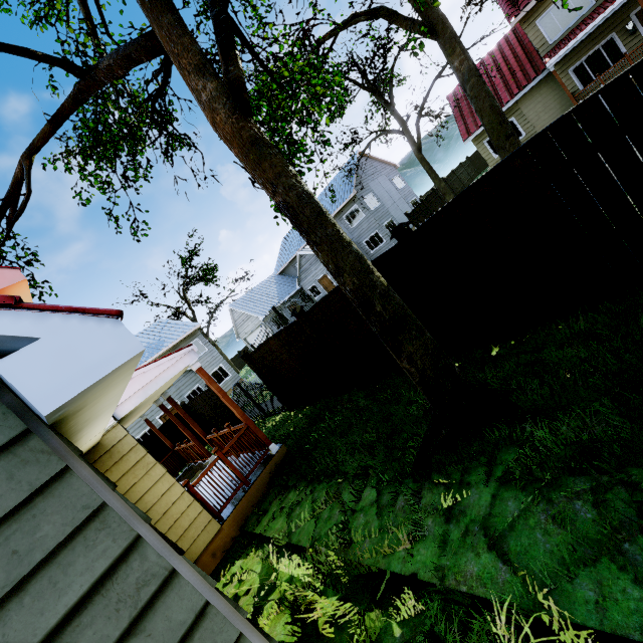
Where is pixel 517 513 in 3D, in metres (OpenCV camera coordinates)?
(1.76, 1.73, 2.88)

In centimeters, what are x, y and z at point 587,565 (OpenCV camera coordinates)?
(187, 172, 226)

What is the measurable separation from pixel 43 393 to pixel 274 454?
6499 millimetres

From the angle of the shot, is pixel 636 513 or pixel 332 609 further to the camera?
pixel 332 609

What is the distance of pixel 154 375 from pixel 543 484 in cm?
653

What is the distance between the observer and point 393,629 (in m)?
2.94

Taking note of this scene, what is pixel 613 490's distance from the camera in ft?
8.29

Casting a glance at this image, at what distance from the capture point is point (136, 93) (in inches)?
334

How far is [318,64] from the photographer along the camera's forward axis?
1290 centimetres

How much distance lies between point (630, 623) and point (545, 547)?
625mm

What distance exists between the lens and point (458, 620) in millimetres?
2697

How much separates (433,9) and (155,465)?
18459mm

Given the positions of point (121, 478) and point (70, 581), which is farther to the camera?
point (121, 478)

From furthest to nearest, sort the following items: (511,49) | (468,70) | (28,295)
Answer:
1. (511,49)
2. (468,70)
3. (28,295)

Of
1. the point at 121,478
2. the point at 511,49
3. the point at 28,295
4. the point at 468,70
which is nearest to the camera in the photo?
the point at 121,478

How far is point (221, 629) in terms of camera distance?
1660 millimetres

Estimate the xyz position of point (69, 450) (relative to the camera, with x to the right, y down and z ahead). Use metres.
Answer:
(-1.26, 0.64, 1.60)

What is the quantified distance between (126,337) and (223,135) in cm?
322

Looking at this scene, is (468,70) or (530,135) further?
(530,135)

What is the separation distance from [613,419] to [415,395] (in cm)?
302

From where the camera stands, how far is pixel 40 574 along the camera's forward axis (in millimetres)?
1392

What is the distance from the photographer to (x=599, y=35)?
1589 centimetres

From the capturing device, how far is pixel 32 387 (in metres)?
1.39
